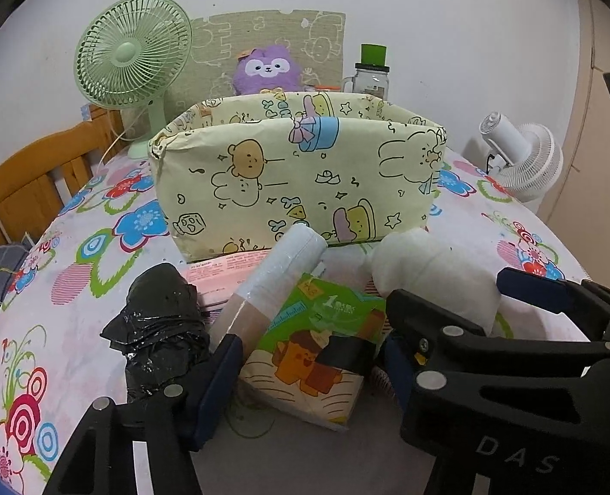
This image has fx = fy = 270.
The spot at (290,181) sits deeper in the scene than the spot at (207,456), by 7 centimeters.
Judging by eye, the spot at (467,189) is 30 centimeters from the camera.
As for the spot at (300,446) and the spot at (428,95), the farther away is the spot at (428,95).
